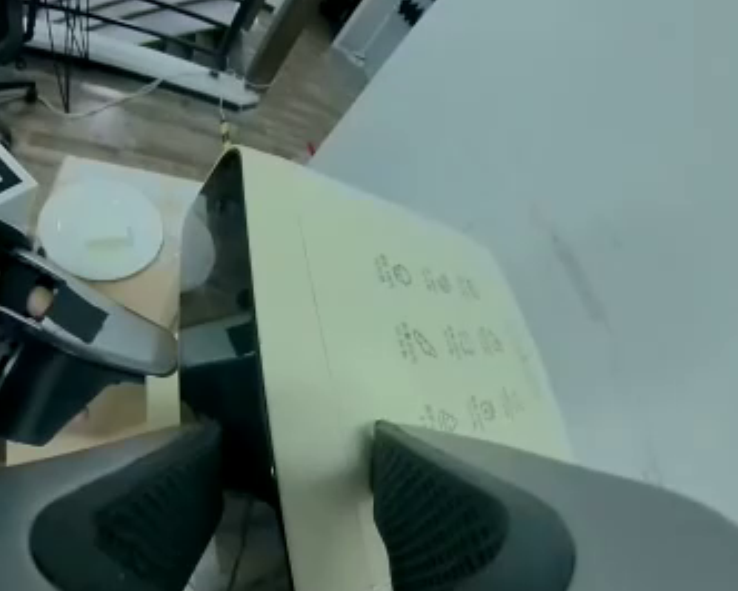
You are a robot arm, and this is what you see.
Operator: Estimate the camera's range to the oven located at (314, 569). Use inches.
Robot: 3.0in
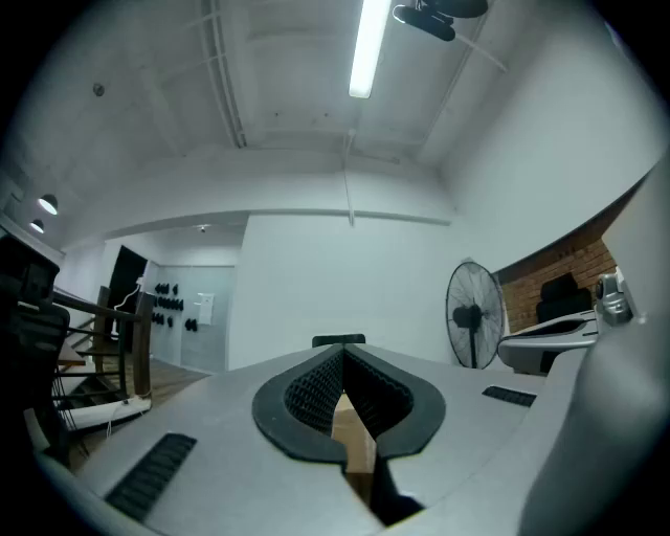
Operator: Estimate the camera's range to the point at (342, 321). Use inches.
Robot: 45.4in
